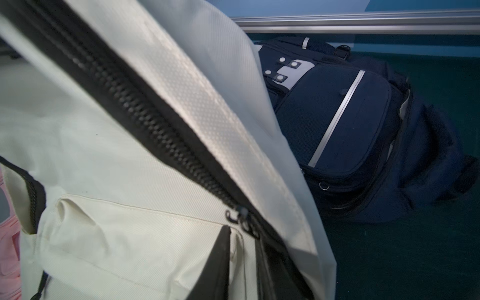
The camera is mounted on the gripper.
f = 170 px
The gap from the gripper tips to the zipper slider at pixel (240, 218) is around three centimetres.
